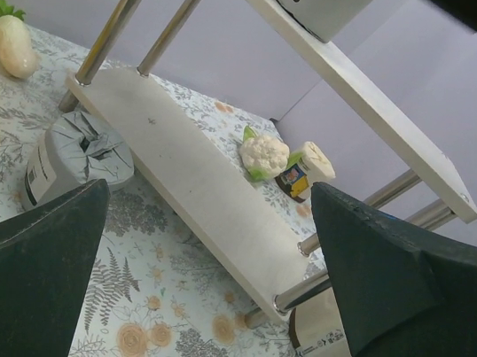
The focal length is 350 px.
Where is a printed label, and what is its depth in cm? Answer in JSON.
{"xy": [40, 175], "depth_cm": 39.6}
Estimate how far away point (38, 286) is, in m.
0.09
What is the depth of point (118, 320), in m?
0.41
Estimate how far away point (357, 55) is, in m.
1.03
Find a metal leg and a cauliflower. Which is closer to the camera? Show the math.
Metal leg: at (129, 3), depth: about 47.2 cm
Cauliflower: at (265, 153), depth: about 80.9 cm
Comparison: 47.2 < 80.9
Answer: metal leg
